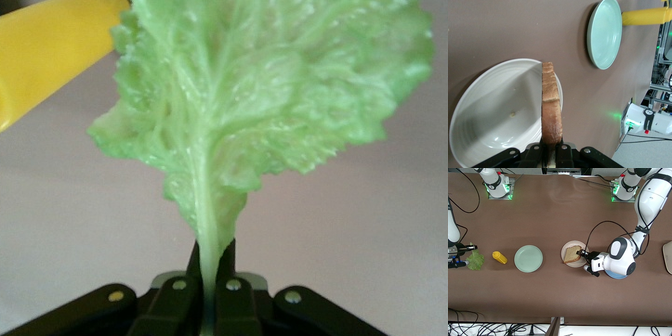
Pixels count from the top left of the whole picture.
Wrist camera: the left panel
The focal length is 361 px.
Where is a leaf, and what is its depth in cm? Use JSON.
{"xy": [258, 60], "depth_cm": 11.3}
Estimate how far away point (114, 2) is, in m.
0.249
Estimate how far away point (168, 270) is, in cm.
44.2
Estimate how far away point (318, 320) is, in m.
0.098
